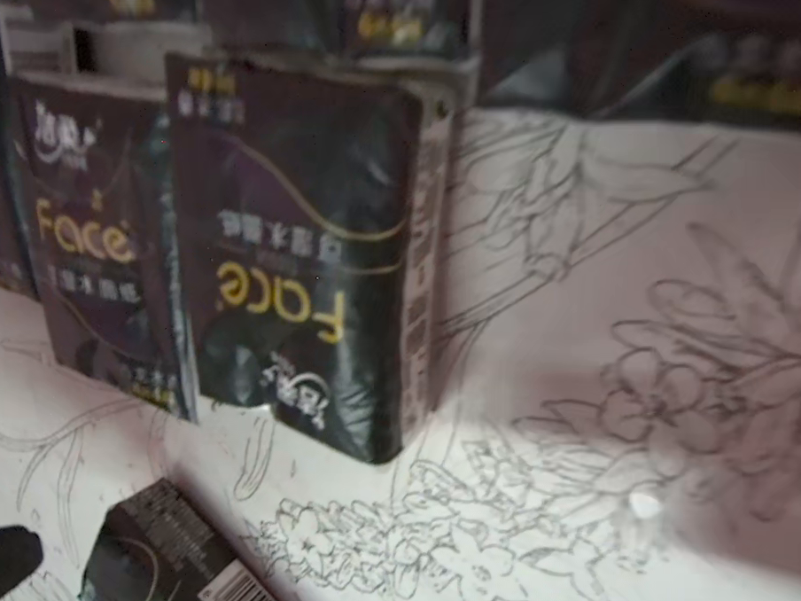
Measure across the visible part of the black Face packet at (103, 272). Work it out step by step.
Real span ≈ 6.1 cm
Edges: (88, 75), (112, 384)
Span in pixels = √((112 − 88)² + (384 − 75)²) = 310 px
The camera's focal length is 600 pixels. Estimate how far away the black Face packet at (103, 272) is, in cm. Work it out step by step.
Depth = focal length × real span / span in pixels = 600 × 6.1 / 310 = 11.8 cm
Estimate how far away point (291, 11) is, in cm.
8.8
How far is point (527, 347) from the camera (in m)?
0.113
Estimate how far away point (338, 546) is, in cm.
15.3
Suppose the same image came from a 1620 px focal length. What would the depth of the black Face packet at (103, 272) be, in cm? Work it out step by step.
Depth = focal length × real span / span in pixels = 1620 × 6.1 / 310 = 31.9 cm
